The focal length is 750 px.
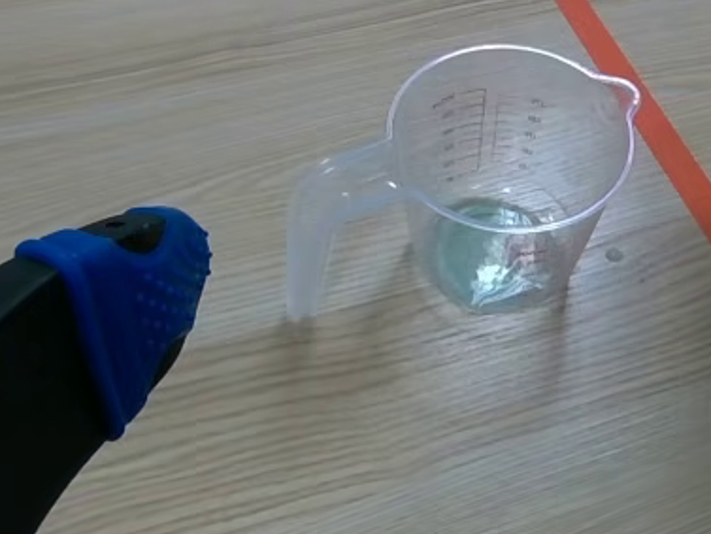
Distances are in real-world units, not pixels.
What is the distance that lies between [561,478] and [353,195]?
0.137 m

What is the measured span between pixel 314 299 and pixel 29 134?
0.180 meters

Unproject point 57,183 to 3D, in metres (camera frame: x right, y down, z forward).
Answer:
(-0.145, -0.041, 0.379)

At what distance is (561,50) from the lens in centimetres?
41.4

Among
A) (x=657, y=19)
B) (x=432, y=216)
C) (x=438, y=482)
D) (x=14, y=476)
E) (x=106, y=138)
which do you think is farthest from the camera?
(x=657, y=19)

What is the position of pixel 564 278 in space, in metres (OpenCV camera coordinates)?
(0.093, 0.005, 0.323)

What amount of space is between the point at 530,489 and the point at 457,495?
29 millimetres

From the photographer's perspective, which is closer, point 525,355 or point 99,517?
point 99,517

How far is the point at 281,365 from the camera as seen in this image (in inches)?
12.72

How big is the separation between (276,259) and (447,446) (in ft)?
0.382

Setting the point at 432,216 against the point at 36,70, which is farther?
the point at 36,70

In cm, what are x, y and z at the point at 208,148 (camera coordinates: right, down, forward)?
(-7.5, -6.1, 38.8)

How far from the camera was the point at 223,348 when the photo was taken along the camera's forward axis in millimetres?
328

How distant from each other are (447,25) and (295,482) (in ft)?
0.893

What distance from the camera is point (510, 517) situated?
0.934 feet

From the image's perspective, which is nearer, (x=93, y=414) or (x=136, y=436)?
(x=93, y=414)

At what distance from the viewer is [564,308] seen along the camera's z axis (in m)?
0.329

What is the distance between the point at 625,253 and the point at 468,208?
0.254ft

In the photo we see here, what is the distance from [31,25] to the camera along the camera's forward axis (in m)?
0.441

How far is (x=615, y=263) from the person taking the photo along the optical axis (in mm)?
338

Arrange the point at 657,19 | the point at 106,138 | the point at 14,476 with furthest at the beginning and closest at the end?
1. the point at 657,19
2. the point at 106,138
3. the point at 14,476

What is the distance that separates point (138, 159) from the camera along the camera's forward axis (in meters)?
0.385

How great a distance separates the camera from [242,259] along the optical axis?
352mm
